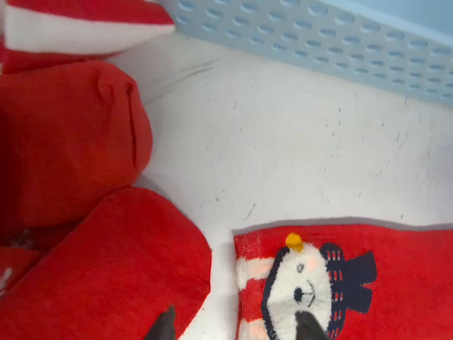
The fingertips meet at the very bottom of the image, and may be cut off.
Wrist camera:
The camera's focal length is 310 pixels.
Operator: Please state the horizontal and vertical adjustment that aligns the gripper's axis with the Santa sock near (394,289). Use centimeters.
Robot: Go 11 cm to the right and 9 cm down.
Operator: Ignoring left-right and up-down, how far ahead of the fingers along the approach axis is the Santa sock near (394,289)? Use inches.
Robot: Close to 4 in.
